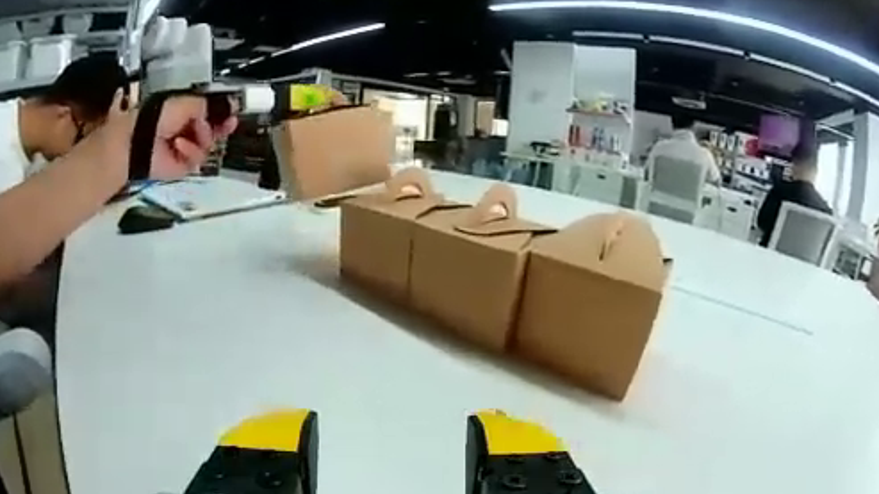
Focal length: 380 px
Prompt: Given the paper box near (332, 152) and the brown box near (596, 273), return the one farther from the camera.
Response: My answer is the paper box.

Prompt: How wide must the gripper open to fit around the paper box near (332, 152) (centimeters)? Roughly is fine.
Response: Looks like 8 centimeters.

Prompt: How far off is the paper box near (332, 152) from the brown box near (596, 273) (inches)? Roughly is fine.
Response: approx 10 inches

